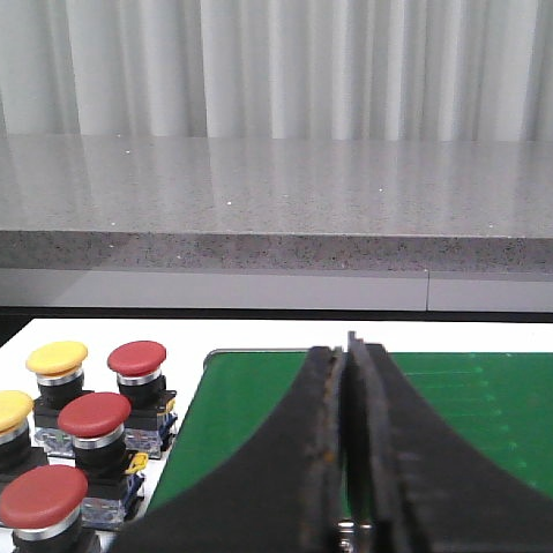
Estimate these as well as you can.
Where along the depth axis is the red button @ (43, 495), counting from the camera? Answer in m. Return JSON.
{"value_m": 0.266}
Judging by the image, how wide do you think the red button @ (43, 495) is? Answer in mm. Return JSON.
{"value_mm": 38}
